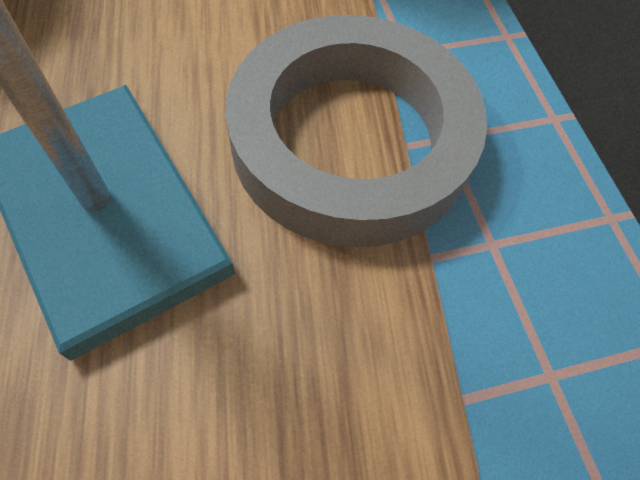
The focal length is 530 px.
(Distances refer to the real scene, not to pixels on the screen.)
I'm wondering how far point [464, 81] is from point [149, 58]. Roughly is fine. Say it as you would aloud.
One hundred fifty-six millimetres.
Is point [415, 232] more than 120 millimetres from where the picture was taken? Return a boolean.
True
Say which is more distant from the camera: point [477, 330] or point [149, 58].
Point [149, 58].
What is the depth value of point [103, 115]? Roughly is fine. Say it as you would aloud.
Two hundred thirty-four millimetres.
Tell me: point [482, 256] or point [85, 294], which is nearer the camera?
Point [85, 294].
